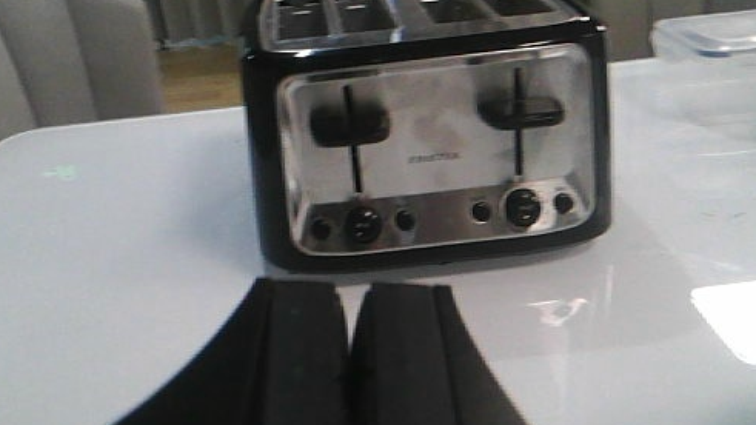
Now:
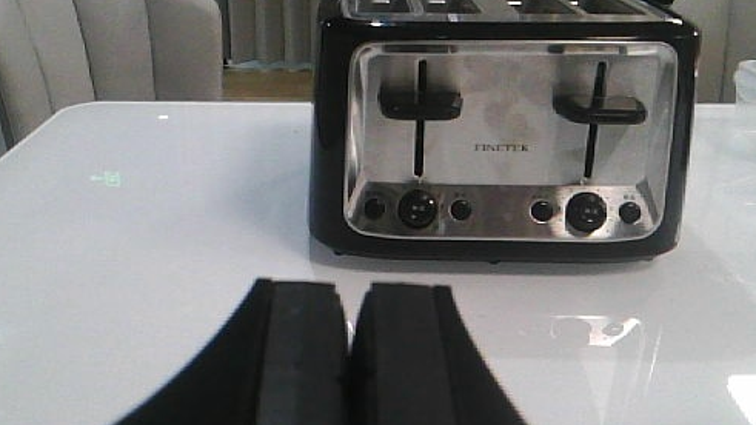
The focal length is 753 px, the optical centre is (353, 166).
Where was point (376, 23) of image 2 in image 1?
[295, 54]
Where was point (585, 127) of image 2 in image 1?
[510, 131]
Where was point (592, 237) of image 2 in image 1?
[530, 231]
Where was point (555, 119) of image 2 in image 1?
[481, 126]
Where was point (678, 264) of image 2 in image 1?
[613, 243]
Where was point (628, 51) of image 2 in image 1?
[541, 55]
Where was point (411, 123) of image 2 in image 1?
[344, 147]
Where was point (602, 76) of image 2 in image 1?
[520, 80]
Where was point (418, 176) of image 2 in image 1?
[359, 193]
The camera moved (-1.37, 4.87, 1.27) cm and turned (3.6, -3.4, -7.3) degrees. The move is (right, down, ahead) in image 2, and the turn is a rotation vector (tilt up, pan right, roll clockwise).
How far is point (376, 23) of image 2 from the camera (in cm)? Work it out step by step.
In image 1: (295, 54)
Lens distortion: small
With the camera's turn undone = (295, 54) rotated by (-3.6, 3.4, 7.3) degrees = (352, 99)
Disparity in y = 99 - 23 = 76 px
Pixels from centre = 99 - 166 = -67 px
Depth = (focal length * move down - pixels from centre * move ahead) / disparity = (753 * 4.87 - (-67) * 1.27) / 76 = (3667.11 - (-85.09)) / 76 = 3752.2 / 76 = 49.4 cm
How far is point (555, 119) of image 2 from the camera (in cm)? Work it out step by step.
In image 1: (481, 126)
Lens distortion: small
With the camera's turn undone = (481, 126) rotated by (-3.6, 3.4, 7.3) degrees = (528, 193)
Disparity in y = 193 - 119 = 74 px
Pixels from centre = 193 - 166 = 27 px
Depth = (focal length * move down - pixels from centre * move ahead) / disparity = (753 * 4.87 - 27 * 1.27) / 74 = (3667.11 - 34.29) / 74 = 3632.82 / 74 = 49.1 cm
